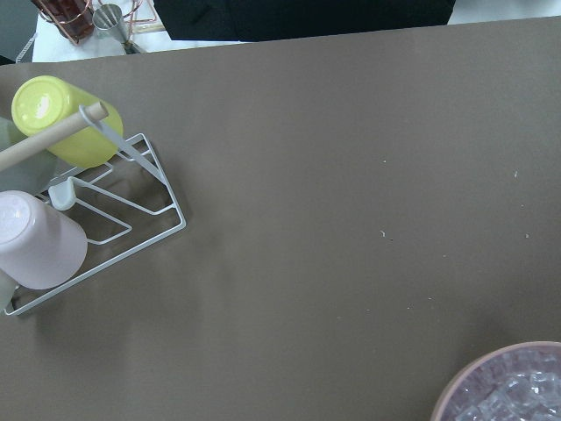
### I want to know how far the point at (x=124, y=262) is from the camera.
47.9 cm.

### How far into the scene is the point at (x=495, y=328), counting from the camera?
42.6 cm.

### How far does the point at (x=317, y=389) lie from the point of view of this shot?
42.8 cm.

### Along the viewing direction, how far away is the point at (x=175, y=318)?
45.8 cm.

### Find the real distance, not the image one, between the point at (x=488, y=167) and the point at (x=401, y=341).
22.1 cm.

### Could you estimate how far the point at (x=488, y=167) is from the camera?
46.7 cm.

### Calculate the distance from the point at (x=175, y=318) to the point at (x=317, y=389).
17.3 cm.

